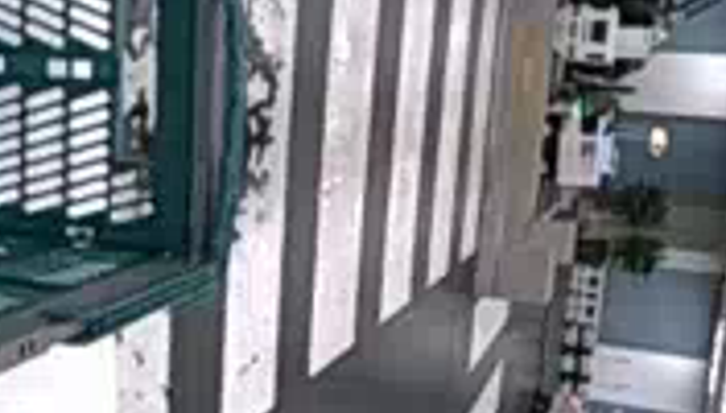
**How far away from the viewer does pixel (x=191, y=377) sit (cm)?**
approx. 243.3 cm

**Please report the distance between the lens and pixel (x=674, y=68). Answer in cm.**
approx. 1443.0 cm

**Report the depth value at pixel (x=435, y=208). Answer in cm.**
approx. 513.9 cm

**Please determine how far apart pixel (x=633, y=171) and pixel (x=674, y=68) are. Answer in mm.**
approx. 1728 mm

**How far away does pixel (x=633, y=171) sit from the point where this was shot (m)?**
approx. 14.573 m

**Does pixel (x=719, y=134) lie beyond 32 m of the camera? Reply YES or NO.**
NO

